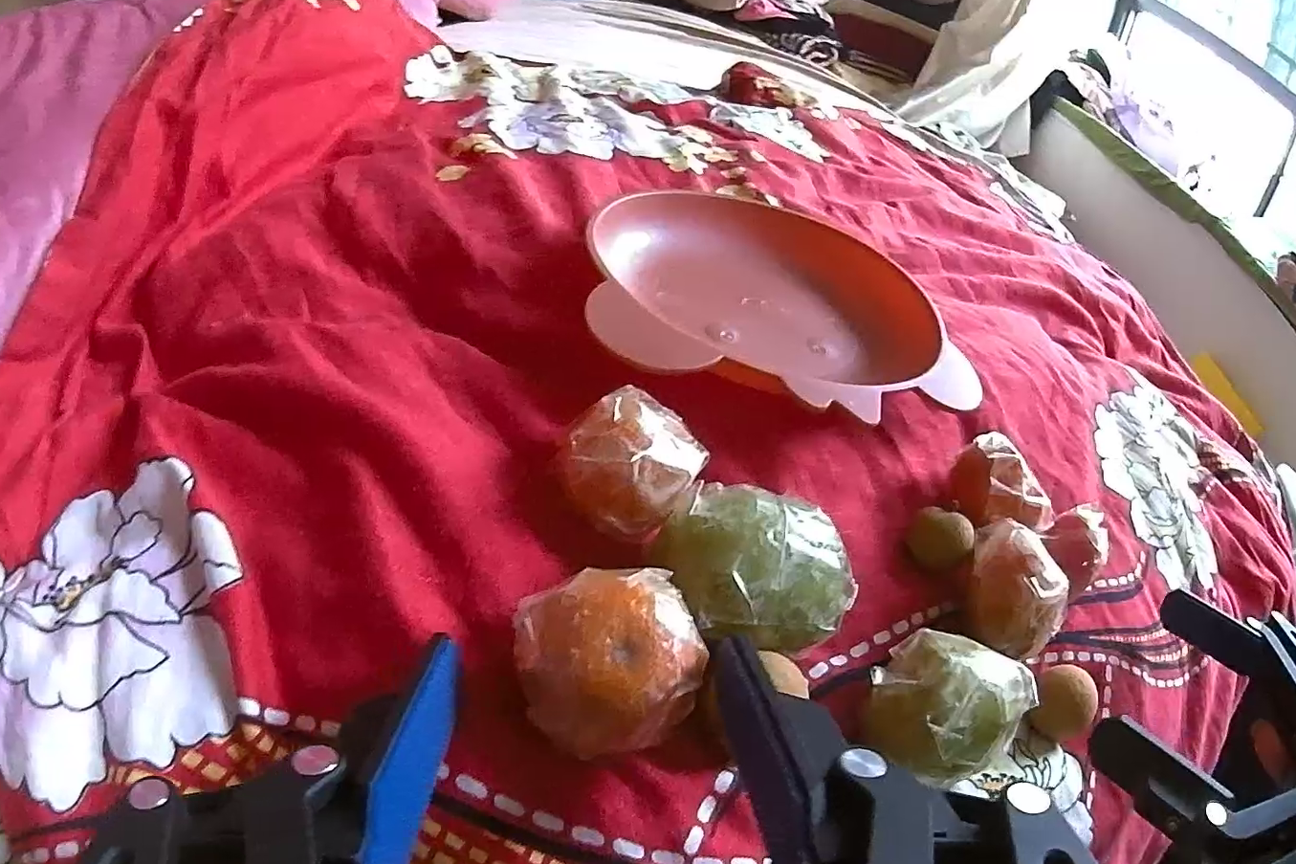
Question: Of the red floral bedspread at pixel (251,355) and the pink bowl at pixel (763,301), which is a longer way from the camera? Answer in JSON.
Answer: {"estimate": "pink bowl"}

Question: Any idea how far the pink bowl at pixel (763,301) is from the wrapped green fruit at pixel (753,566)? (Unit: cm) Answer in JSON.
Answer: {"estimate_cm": 15.3}

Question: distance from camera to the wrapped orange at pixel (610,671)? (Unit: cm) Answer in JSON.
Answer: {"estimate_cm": 10.9}

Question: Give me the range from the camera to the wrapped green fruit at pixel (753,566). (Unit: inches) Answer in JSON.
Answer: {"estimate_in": 5.3}

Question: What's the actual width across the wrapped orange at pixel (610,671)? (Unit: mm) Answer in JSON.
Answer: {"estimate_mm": 38}

